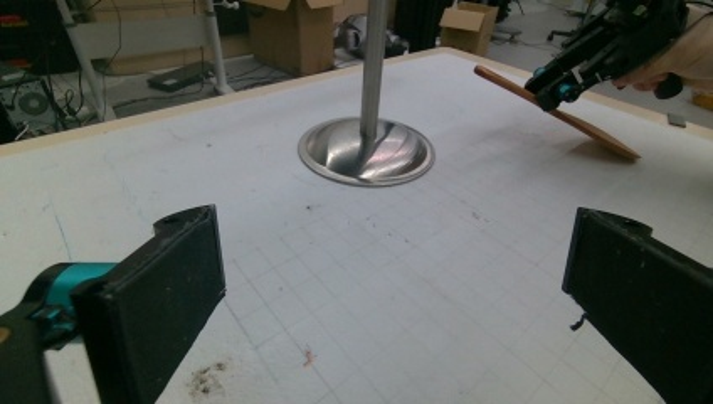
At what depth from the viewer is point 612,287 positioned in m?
0.08

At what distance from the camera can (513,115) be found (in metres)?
0.50

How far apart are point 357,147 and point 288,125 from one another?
0.10 m

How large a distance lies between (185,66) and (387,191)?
232.9 cm

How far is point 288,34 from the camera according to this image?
2225mm

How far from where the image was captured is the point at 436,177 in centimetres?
36.9

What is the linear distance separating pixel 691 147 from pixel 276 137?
0.52m

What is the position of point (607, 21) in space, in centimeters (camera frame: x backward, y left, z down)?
(-35.5, -24.6, -17.7)

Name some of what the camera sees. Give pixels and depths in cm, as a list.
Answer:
- pole [375,69]: 34.7 cm

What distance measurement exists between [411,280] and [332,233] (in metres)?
0.07

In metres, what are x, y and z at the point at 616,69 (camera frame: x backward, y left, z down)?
(-0.349, -0.250, -0.127)

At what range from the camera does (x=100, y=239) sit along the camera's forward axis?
28.0 centimetres

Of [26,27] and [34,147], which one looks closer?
[34,147]

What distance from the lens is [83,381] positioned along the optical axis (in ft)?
0.64

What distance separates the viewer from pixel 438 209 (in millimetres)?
328

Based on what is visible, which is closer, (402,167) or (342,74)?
(402,167)

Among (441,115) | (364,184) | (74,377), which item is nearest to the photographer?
(74,377)

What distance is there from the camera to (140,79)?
2.17 meters
